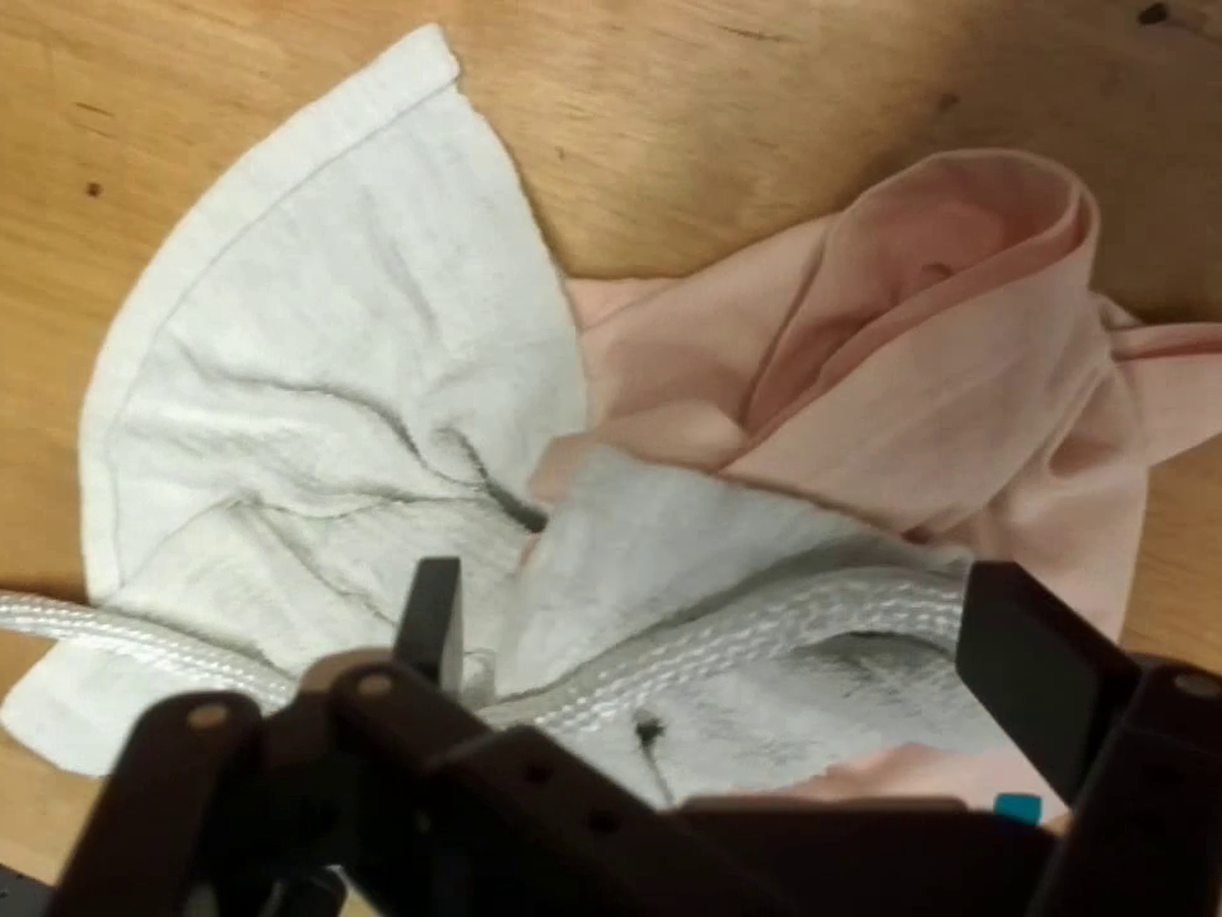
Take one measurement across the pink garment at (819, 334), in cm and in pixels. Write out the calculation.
Real size ≈ 16.8 cm
Endpoints: (601, 281), (1216, 431)
Size in the image = sqrt((1216 - 601)^2 + (431 - 281)^2) = 633 px
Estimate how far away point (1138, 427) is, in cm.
23.6
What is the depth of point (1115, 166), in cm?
23.8
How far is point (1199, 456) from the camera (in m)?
0.260
